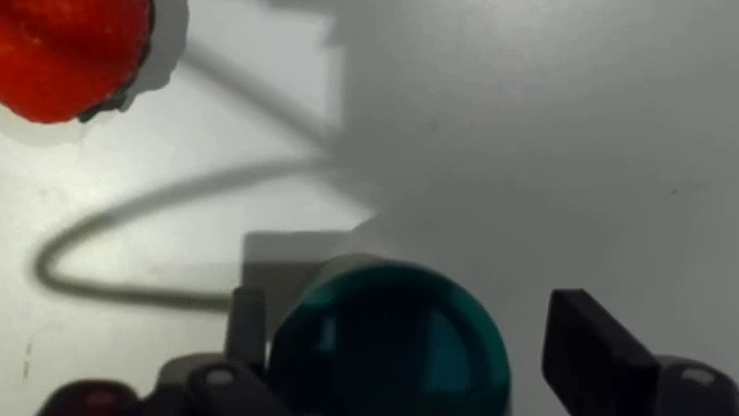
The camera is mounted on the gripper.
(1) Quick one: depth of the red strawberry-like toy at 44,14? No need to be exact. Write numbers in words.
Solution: One hundred forty-nine millimetres
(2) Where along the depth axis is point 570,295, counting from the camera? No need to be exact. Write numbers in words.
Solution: One hundred sixty-two millimetres
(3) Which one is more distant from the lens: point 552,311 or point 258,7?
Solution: Point 258,7
